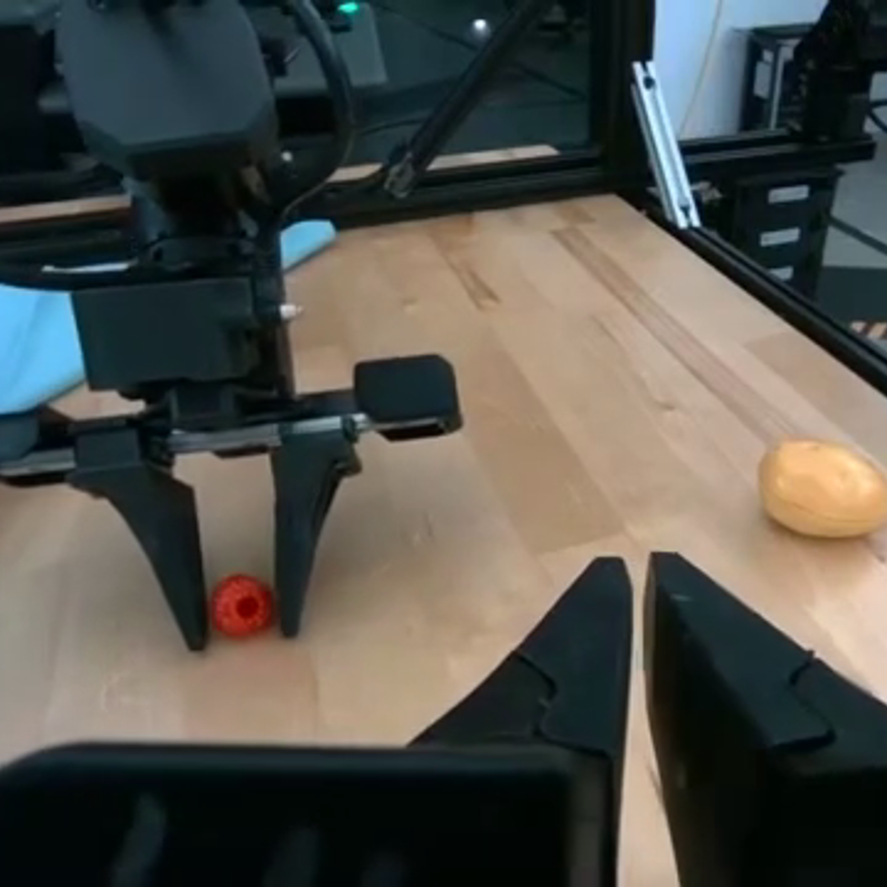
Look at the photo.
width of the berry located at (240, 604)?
2.3 cm.
